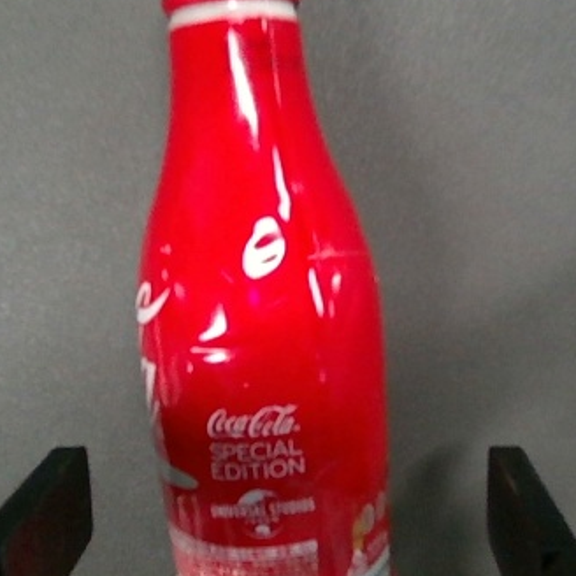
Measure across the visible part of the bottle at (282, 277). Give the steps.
Physical size ≈ 4.3 cm
Opposite edges: (139, 289), (372, 270)
Size in the image = sqrt((372 - 139)^2 + (289 - 270)^2) = 234 px
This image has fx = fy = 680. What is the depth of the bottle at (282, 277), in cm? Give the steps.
Distance = focal length * physical size / size in the image = 680 * 4.3 / 234 = 12.5 cm
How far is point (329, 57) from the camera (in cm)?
16.2
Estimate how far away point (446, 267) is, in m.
0.167
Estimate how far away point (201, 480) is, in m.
0.119
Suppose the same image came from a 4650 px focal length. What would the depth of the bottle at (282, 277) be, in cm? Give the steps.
Distance = focal length * physical size / size in the image = 4650 * 4.3 / 234 = 85.4 cm
